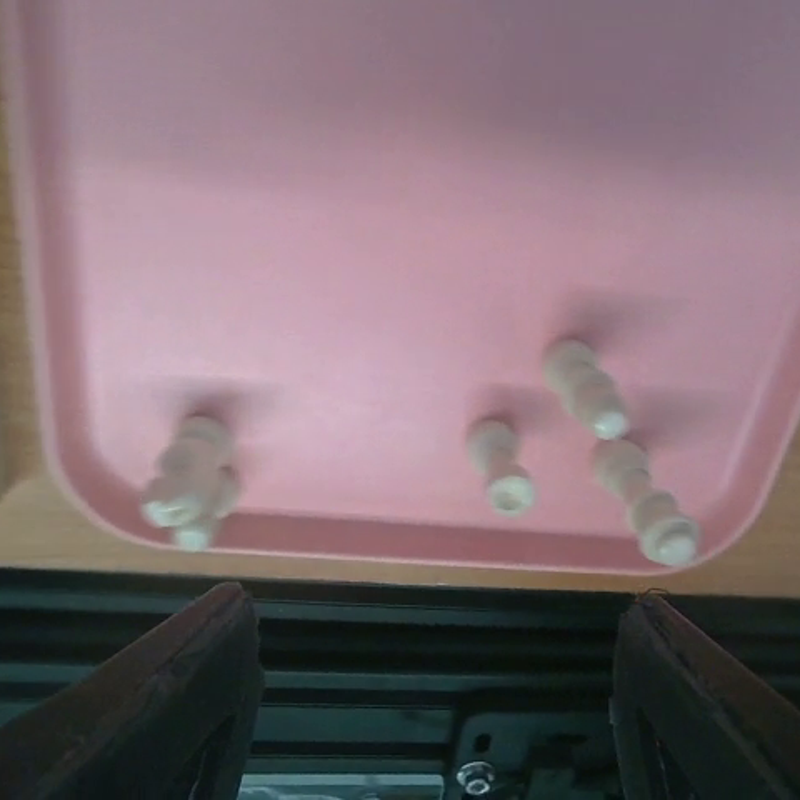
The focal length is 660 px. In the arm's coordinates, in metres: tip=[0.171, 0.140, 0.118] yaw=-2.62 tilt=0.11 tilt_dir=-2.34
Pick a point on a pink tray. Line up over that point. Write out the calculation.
Pink tray: at (319, 224)
Where the gripper would land: (406, 365)
Offset right in the image ≈ -0.023 m
Offset up in the image ≈ 0.042 m
Image right, in the arm's axes = (cos(yaw), sin(yaw)) = (cos(-2.62), sin(-2.62)) = (-0.867, -0.498)
Image up, in the arm's axes = (-sin(yaw), cos(yaw)) = (0.498, -0.867)
Move = offset right * image right + offset up * image up = -0.023 * (-0.867, -0.498) + 0.042 * (0.498, -0.867) = (0.041, -0.025) m
Target = tip + move = (0.171, 0.140) + (0.041, -0.025) = (0.212, 0.115) m
Length of the move = sqrt(0.041^2 + (-0.025)^2) = 0.048 m
Lined up before the move (within 0.02 m)? 0.048 >= 0.02, so no
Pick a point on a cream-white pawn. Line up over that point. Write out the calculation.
Cream-white pawn: at (665, 532)
Where the gripper would land: (406, 365)
Offset right in the image ≈ 0.066 m
Offset up in the image ≈ -0.033 m
Image right, in the arm's axes = (cos(yaw), sin(yaw)) = (cos(-2.62), sin(-2.62)) = (-0.867, -0.498)
Image up, in the arm's axes = (-sin(yaw), cos(yaw)) = (0.498, -0.867)
Move = offset right * image right + offset up * image up = 0.066 * (-0.867, -0.498) + (-0.033) * (0.498, -0.867) = (-0.074, -0.004) m
Target = tip + move = (0.171, 0.140) + (-0.074, -0.004) = (0.097, 0.136) m
Length of the move = sqrt((-0.074)^2 + (-0.004)^2) = 0.074 m
Lined up before the move (within 0.02 m)? 0.074 >= 0.02, so no
